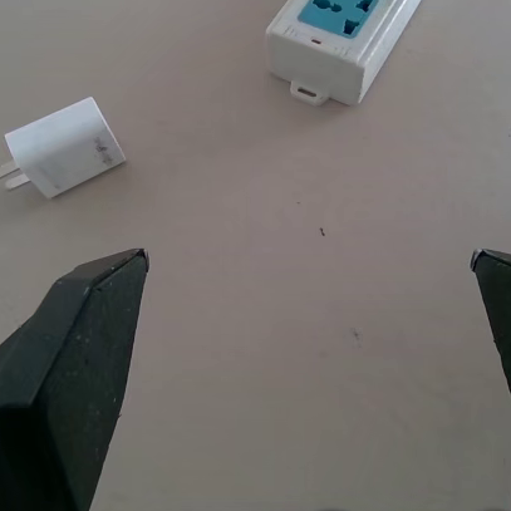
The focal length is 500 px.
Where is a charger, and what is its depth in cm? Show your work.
Location: (63, 148)
Endpoints: (35, 121), (69, 188)
Apparent span = √((69 - 35)² + (188 - 121)²) = 75 px
Physical span ≈ 3.7 cm
Depth = focal length × physical span / apparent span = 500 × 3.7 / 75 = 24.7 cm
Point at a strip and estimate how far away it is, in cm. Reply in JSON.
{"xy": [359, 5], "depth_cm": 25.6}
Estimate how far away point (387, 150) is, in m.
0.257
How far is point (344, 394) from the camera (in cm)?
20.7
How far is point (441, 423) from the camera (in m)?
0.200
